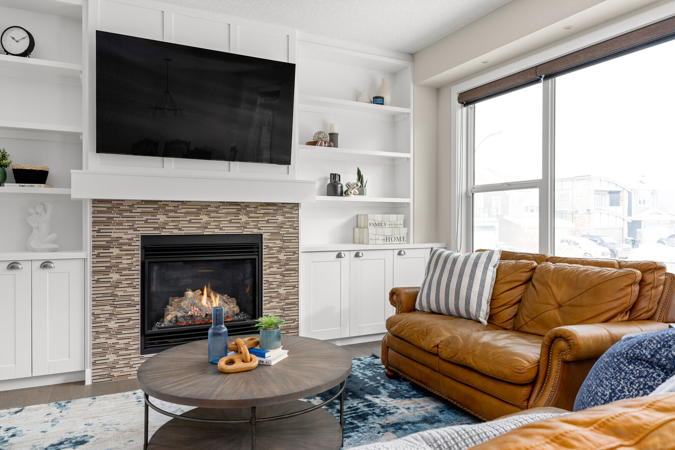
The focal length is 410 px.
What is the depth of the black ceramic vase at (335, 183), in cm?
388.7
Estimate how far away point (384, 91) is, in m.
4.148
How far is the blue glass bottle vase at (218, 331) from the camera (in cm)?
191.6
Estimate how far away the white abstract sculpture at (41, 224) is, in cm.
294.1
